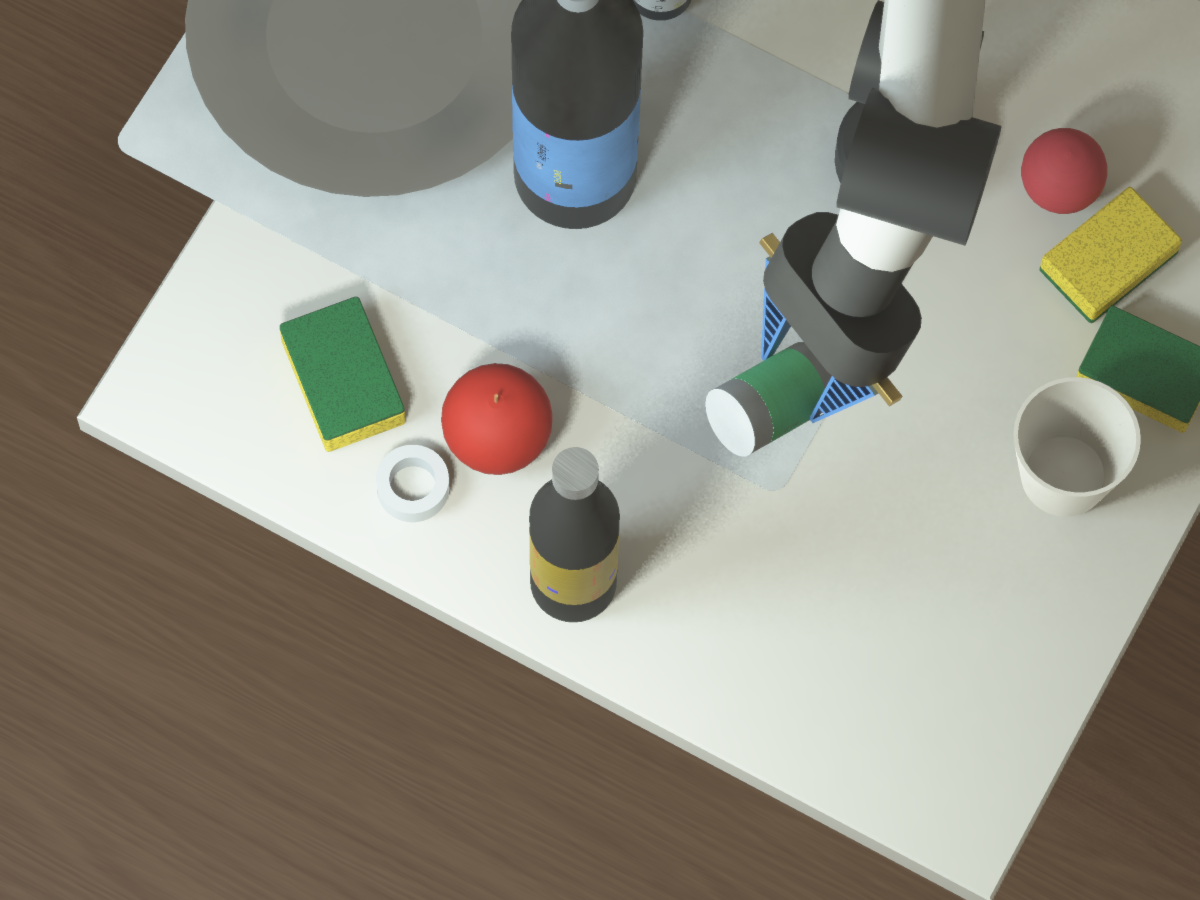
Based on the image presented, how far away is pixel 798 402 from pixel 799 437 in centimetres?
41.8

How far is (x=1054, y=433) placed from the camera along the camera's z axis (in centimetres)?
305.7

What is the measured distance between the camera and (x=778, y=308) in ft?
8.49

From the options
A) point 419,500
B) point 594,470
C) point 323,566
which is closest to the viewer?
point 594,470

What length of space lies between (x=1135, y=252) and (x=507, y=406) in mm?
463

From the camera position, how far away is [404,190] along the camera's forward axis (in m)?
3.10

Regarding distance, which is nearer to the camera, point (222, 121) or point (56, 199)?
point (222, 121)

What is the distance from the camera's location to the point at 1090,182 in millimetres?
3078

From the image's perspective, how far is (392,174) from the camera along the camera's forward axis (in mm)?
3111

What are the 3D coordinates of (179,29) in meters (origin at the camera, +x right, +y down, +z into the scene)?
(-0.382, -0.382, 3.978)

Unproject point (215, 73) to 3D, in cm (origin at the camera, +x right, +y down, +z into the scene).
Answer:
(-27.5, -26.9, 313.6)

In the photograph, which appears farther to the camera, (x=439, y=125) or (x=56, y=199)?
(x=56, y=199)

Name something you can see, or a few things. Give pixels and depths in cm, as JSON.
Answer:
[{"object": "bottle", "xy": [767, 400], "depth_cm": 263.6}, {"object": "sponge", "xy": [342, 374], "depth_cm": 304.5}]

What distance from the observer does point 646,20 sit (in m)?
3.17

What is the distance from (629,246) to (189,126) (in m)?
0.33

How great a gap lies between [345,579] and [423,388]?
750 mm

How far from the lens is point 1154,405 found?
10.002ft

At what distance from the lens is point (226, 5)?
3.16 metres
